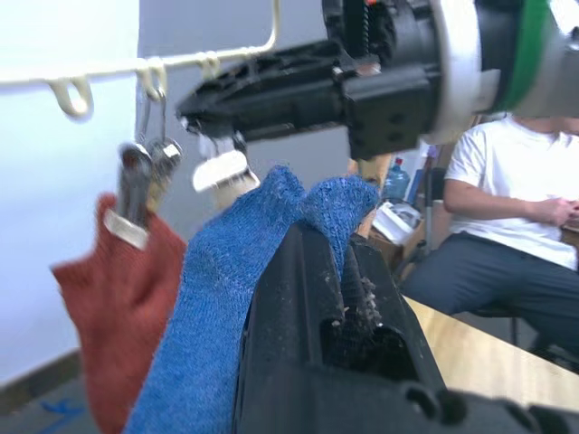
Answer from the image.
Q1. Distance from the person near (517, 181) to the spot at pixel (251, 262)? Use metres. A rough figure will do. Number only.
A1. 1.09

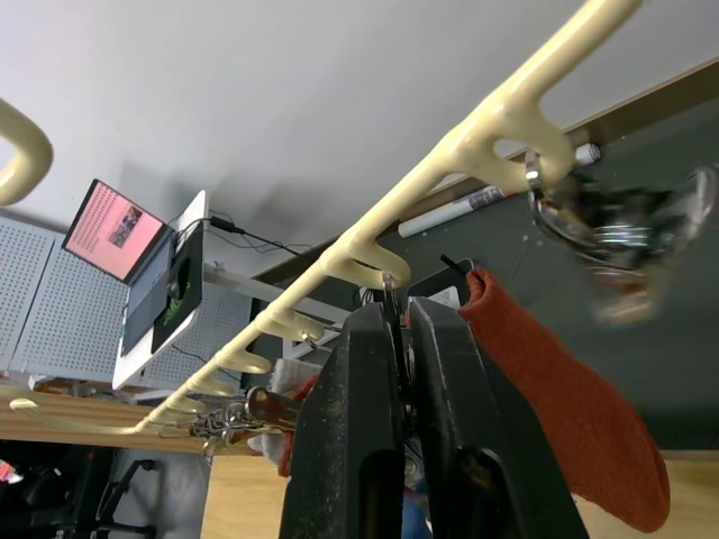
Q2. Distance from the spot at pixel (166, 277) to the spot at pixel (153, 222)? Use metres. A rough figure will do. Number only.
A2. 0.16

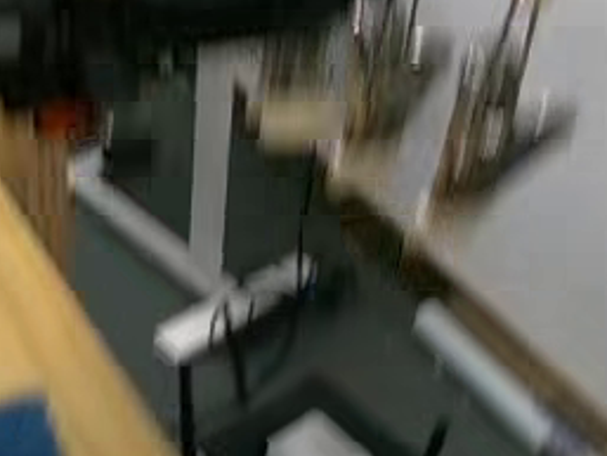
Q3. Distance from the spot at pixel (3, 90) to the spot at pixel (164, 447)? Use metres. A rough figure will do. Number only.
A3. 0.23

